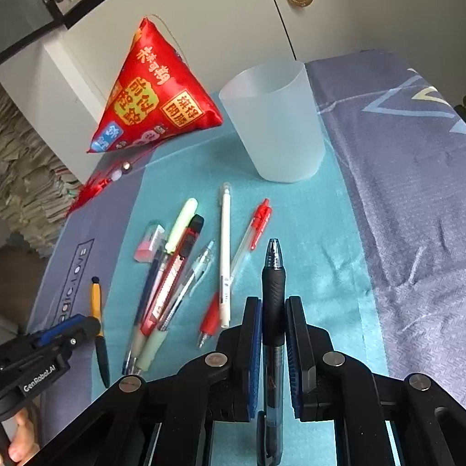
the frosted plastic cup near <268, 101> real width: 7.0 centimeters
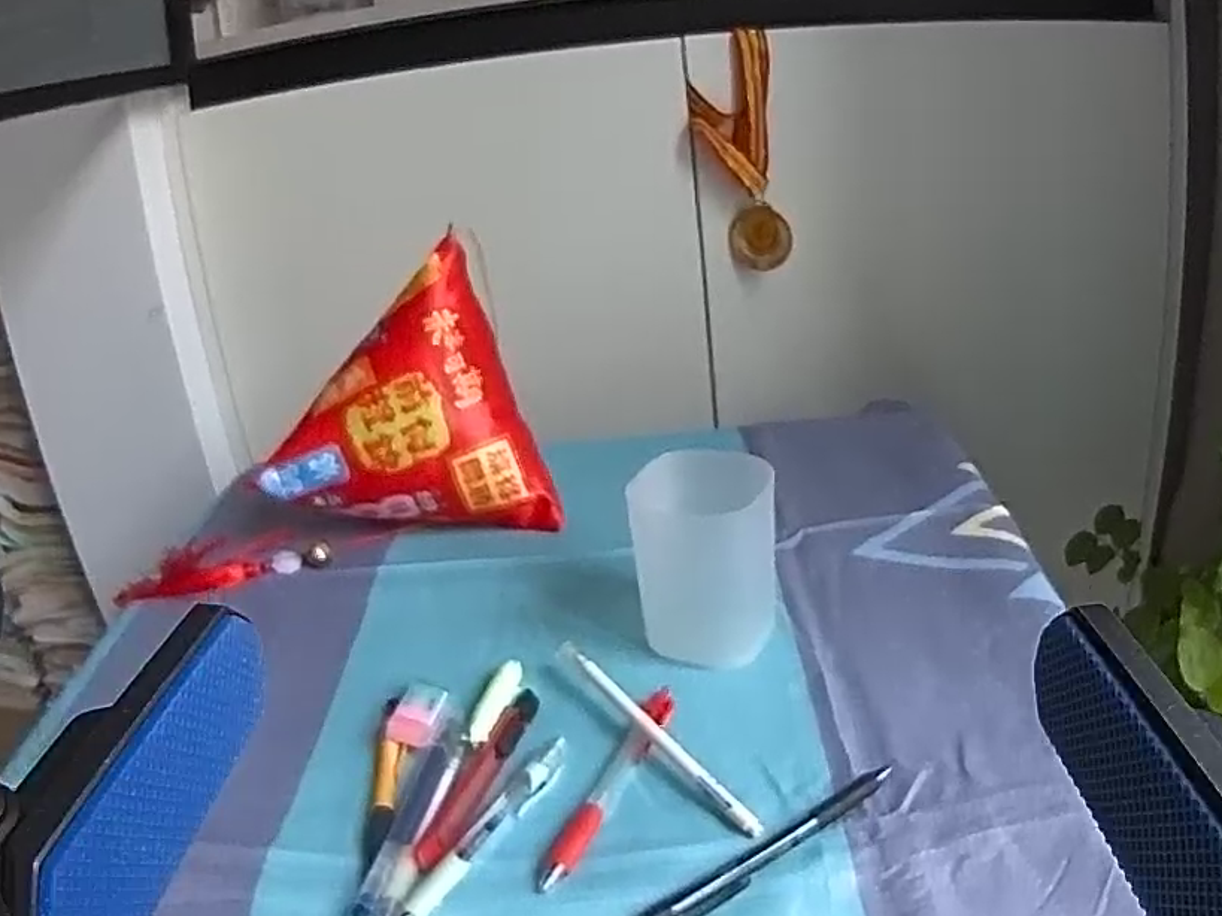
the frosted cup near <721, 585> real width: 7.0 centimeters
